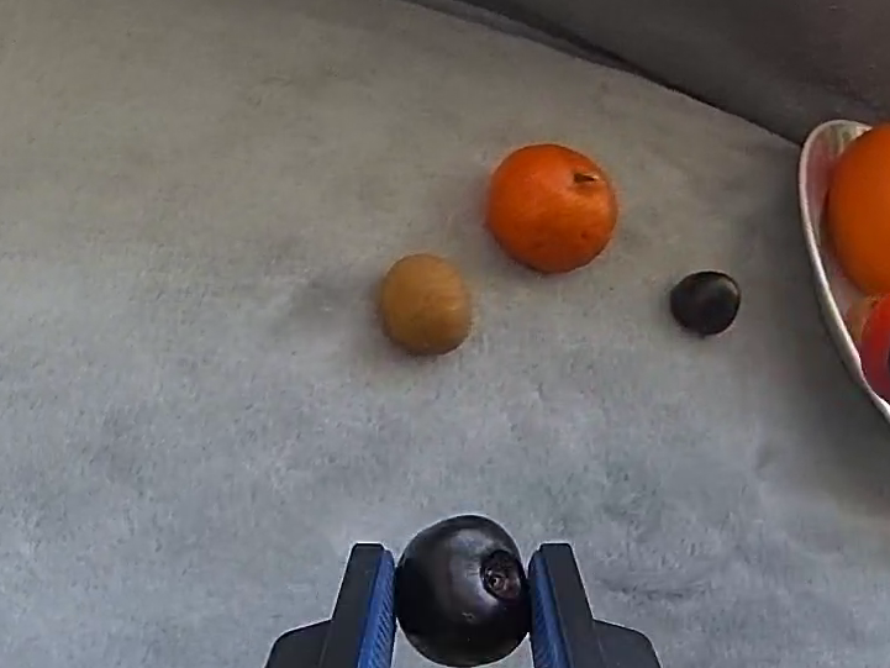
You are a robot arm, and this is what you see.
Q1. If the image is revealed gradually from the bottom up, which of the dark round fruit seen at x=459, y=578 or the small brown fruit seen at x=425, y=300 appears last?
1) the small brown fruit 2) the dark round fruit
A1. 1

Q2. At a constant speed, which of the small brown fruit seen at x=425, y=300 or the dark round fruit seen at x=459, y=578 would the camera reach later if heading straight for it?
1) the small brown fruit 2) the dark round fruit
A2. 1

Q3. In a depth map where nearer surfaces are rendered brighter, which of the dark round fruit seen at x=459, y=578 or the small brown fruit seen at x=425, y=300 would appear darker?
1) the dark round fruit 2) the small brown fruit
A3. 2

